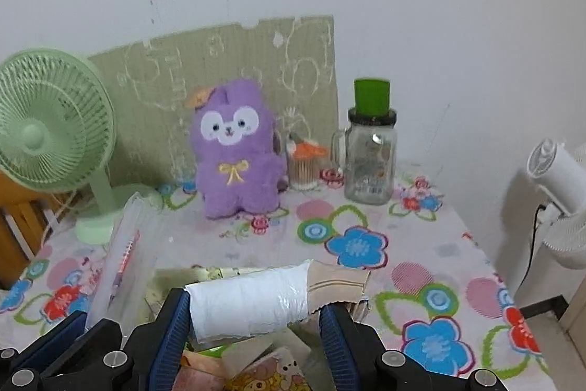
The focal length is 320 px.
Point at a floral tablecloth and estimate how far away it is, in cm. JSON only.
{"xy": [429, 285], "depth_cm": 32.2}
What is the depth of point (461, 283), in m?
0.31
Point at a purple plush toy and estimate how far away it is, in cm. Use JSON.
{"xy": [237, 149], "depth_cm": 46.1}
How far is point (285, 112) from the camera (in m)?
0.54
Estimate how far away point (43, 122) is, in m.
0.33
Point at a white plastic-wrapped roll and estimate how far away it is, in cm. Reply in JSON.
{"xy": [250, 302], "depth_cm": 11.9}
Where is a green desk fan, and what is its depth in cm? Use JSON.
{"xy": [47, 134], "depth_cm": 33.4}
